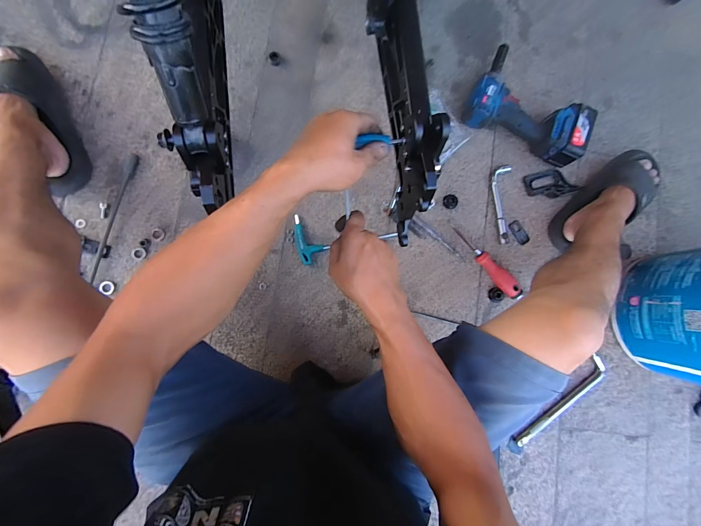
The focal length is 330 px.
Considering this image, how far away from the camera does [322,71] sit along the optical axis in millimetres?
672

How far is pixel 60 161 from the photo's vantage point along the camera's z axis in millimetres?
562

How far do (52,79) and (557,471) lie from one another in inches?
47.49

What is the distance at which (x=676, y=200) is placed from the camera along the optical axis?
2.320ft

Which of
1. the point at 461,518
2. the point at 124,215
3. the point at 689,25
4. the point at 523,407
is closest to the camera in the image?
the point at 461,518

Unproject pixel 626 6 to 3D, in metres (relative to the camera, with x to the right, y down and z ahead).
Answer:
(0.630, -0.584, 0.748)

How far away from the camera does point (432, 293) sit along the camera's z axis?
652mm

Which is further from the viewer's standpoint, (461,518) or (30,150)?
(30,150)

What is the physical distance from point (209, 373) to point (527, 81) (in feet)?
2.748

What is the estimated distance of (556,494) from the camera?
64.4 centimetres

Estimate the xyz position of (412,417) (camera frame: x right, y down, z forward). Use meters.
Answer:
(0.066, 0.163, 0.347)

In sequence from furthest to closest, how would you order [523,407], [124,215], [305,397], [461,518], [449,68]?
[449,68] → [124,215] → [305,397] → [523,407] → [461,518]

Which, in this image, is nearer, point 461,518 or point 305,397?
point 461,518

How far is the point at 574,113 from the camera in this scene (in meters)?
0.639

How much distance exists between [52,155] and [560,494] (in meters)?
1.113

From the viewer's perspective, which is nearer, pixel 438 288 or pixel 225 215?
pixel 225 215

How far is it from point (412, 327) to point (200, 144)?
0.925 feet

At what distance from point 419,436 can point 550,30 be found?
0.880m

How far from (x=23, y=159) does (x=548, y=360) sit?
2.545 ft

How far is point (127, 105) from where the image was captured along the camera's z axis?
62.3 cm

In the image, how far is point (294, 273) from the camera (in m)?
0.628

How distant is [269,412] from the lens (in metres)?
0.447

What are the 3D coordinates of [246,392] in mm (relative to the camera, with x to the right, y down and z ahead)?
(-144, 179, 453)
